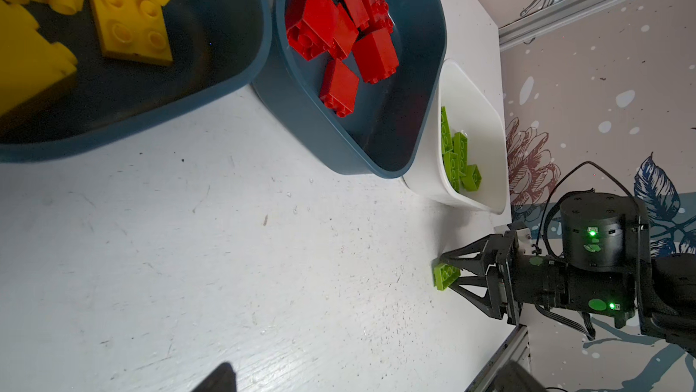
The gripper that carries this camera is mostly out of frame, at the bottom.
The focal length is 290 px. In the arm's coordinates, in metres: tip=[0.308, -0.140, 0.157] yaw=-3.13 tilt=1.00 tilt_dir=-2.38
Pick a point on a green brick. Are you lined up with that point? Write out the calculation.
Green brick: at (455, 164)
Spot straight below the gripper: (194, 317)
Gap right in the image ≈ 0.364 m
Gap up in the image ≈ 0.171 m
Image right, in the arm's axes = (cos(yaw), sin(yaw)) = (cos(-3.13), sin(-3.13)) = (-1.000, -0.012)
Image up, in the arm's axes = (-sin(yaw), cos(yaw)) = (0.012, -1.000)
Move = gap right × image right + gap up × image up = 0.364 × (-1.000, -0.012) + 0.171 × (0.012, -1.000) = (-0.362, -0.175) m
New position = tip + move = (0.308, -0.140) + (-0.362, -0.175) = (-0.054, -0.315) m
Distance to move = √((-0.362)² + (-0.175)²) = 0.402 m
Lined up (within 0.02 m)? 0.402 ≥ 0.02, so no
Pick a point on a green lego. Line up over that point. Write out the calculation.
Green lego: at (447, 273)
Spot straight below the gripper: (194, 317)
Gap right in the image ≈ 0.332 m
Gap up in the image ≈ 0.011 m
Image right, in the arm's axes = (cos(yaw), sin(yaw)) = (cos(-3.13), sin(-3.13)) = (-1.000, -0.012)
Image up, in the arm's axes = (-sin(yaw), cos(yaw)) = (0.012, -1.000)
Move = gap right × image right + gap up × image up = 0.332 × (-1.000, -0.012) + 0.011 × (0.012, -1.000) = (-0.332, -0.015) m
New position = tip + move = (0.308, -0.140) + (-0.332, -0.015) = (-0.024, -0.155) m
Distance to move = √((-0.332)² + (-0.015)²) = 0.332 m
Already lined up (within 0.02 m)? 0.332 ≥ 0.02, so no
